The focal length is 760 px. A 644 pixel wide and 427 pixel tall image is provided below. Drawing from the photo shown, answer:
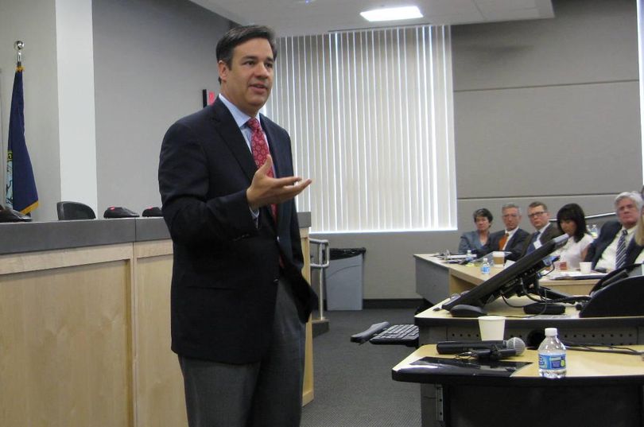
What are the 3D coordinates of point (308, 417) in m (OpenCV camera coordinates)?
(-0.07, 1.14, 4.25)

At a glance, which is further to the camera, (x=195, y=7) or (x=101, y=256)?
(x=195, y=7)

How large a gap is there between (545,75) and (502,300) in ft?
23.1

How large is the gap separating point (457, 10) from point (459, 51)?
108cm

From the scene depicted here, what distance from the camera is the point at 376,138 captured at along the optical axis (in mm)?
9531

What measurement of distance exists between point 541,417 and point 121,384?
4.53 ft

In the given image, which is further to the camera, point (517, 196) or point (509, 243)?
point (517, 196)

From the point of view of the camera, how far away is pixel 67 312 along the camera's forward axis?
2266mm

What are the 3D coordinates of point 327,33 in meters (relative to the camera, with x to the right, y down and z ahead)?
(0.06, -2.21, 9.34)

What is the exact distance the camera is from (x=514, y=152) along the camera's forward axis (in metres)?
9.16

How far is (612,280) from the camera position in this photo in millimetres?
2615

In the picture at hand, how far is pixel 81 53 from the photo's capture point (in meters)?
6.05

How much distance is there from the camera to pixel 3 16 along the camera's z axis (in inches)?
234

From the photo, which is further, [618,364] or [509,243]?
[509,243]

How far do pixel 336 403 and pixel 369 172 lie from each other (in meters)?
5.29

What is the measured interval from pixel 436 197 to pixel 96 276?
735 cm

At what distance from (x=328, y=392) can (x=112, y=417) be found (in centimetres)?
257

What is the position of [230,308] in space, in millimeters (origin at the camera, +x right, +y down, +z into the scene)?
(-194, 201, 1602)

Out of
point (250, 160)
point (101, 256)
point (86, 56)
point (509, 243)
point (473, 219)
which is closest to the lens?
point (250, 160)

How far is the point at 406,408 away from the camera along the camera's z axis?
175 inches

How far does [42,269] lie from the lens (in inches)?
85.4

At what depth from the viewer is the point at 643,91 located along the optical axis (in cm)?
887

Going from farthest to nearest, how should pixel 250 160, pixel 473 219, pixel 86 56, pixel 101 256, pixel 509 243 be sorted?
pixel 473 219 > pixel 509 243 > pixel 86 56 > pixel 101 256 > pixel 250 160
